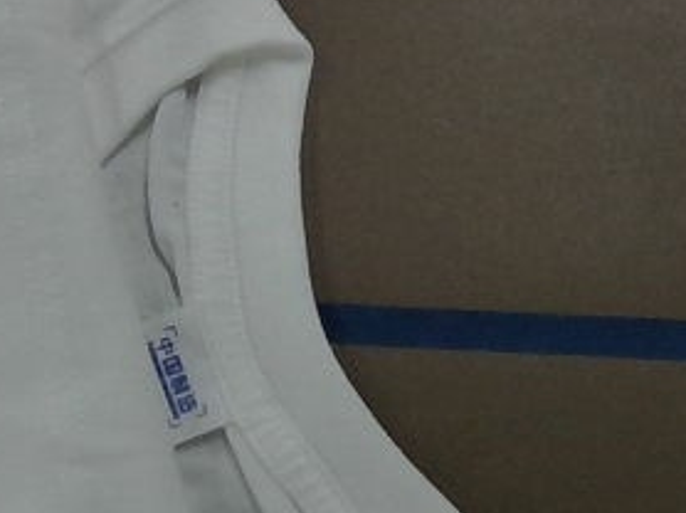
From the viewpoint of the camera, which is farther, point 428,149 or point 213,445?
point 428,149

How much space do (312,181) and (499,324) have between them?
0.191ft

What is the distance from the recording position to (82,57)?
0.287 m

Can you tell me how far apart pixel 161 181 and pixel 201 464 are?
69mm

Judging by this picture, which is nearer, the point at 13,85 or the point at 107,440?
the point at 107,440

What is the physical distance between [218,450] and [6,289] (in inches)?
2.44

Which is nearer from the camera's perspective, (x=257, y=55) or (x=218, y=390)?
(x=218, y=390)

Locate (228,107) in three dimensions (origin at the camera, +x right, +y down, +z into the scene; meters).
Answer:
(-0.028, -0.037, 0.284)

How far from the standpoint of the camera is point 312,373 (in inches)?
10.28

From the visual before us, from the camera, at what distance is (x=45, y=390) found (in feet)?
0.850

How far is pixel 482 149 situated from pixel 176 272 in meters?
0.082

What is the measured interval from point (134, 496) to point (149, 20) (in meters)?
0.118

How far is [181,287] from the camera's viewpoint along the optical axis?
0.875ft

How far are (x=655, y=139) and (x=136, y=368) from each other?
5.47 inches

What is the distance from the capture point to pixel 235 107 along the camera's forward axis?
0.285 m

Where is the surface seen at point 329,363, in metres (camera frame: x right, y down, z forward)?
(-0.003, 0.025, 0.262)

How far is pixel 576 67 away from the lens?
0.955 feet

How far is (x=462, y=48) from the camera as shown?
29.3 cm

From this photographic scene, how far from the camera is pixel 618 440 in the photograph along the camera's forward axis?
26.4 centimetres

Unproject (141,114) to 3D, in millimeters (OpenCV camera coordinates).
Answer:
(-49, -35, 281)

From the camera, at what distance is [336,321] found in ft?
0.897
